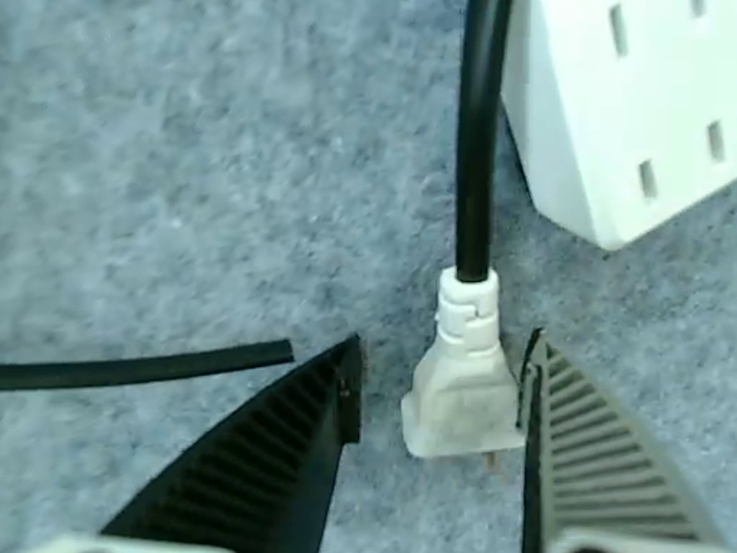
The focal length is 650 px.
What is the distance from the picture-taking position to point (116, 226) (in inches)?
3.77

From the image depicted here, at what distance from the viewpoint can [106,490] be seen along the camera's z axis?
0.392ft

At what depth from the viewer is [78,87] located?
8.5cm

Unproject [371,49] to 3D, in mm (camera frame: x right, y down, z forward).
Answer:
(0, -32, 92)

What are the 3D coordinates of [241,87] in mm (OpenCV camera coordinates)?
(-18, -26, 90)

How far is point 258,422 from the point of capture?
102 millimetres

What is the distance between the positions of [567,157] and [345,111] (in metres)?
0.033

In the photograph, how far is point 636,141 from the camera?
0.087 m

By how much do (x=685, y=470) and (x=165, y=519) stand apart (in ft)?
0.447

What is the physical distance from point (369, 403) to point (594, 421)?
0.044 m

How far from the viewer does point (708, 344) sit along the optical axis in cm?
14.4

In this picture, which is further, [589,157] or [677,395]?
[677,395]

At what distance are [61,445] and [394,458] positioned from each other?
0.062 metres

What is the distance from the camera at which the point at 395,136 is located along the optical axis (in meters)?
0.100

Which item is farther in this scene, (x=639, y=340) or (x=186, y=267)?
(x=639, y=340)

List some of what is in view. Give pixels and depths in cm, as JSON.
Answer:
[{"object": "white two-prong plug", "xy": [463, 389], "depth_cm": 11.3}, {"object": "white outlet block", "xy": [638, 66], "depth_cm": 8.2}, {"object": "grey bench", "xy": [149, 138], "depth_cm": 9.1}]

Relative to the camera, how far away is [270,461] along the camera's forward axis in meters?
0.096

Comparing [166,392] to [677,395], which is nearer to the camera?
[166,392]
